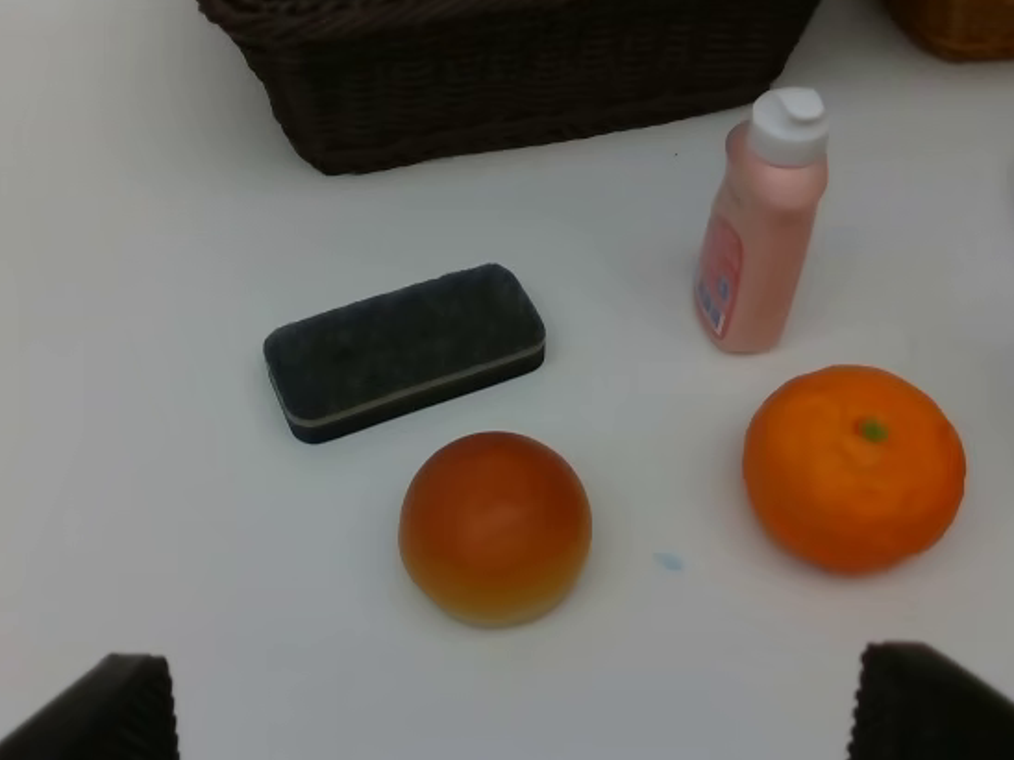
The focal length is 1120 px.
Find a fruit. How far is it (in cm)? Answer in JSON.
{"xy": [496, 524], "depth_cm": 33.8}
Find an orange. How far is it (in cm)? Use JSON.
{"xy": [853, 465], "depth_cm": 35.1}
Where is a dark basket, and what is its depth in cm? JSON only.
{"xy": [393, 63], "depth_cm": 44.9}
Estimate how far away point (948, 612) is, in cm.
37.3
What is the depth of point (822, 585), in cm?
37.8
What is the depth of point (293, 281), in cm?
46.6
